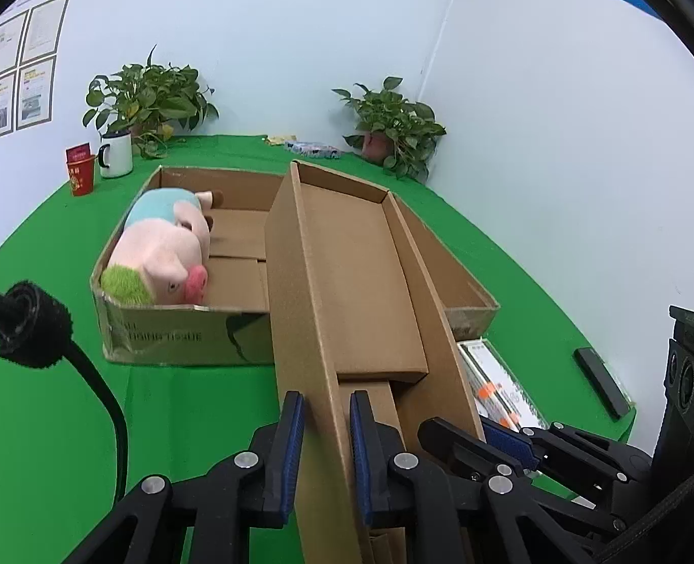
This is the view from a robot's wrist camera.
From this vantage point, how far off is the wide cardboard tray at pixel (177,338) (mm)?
242

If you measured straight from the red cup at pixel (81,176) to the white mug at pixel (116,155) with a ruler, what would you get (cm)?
12.6

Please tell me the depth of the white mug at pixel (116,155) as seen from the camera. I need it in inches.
22.2

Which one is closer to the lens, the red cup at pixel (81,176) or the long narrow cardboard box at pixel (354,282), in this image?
long narrow cardboard box

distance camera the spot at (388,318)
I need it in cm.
18.9

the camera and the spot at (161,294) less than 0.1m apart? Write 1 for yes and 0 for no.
0

